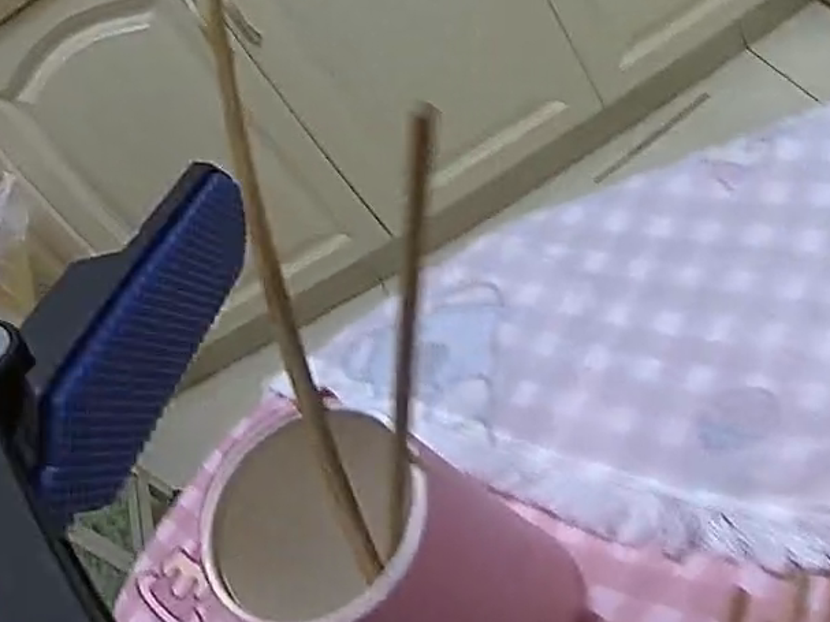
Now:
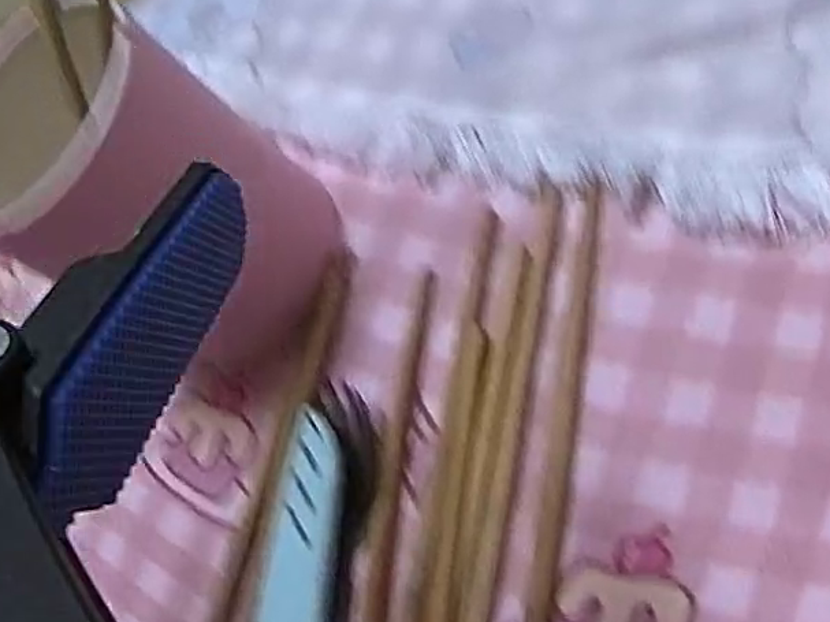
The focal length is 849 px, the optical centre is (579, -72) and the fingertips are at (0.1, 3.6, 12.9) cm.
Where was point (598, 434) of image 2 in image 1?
out of view
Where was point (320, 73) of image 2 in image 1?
[560, 440]
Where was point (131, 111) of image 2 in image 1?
[433, 544]
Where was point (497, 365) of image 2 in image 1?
out of view
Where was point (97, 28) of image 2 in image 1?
[388, 457]
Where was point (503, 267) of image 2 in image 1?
out of view
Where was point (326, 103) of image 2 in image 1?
[568, 472]
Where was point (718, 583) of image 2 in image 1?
out of view
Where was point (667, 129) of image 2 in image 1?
out of view
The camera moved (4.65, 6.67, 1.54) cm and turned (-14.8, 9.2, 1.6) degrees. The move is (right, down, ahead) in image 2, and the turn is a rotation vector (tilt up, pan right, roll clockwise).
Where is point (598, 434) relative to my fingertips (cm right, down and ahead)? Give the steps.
Match in image 1: out of view, so can't triangulate
Depth ≈ 19.5 cm
Right of the camera ≈ 0.5 cm
Down from the camera ≈ 13.4 cm
Offset = (right, down, depth) - fingertips = (0.5, 13.4, 19.5) - (0.1, 3.6, 12.9) = (0.4, 9.8, 6.6) cm
If I closed now, would that point be between the fingertips? no
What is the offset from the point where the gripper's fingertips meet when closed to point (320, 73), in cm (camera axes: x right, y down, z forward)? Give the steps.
Match in image 1: (560, 440)
Lens distortion: too large to triangulate
Depth ≈ 31.0 cm
Right of the camera ≈ -9.9 cm
Down from the camera ≈ 5.5 cm
Offset = (right, down, depth) - fingertips = (-9.9, 5.5, 31.0) - (0.1, 3.6, 12.9) = (-10.0, 1.9, 18.1) cm
If I closed now, would that point be between the fingertips? no
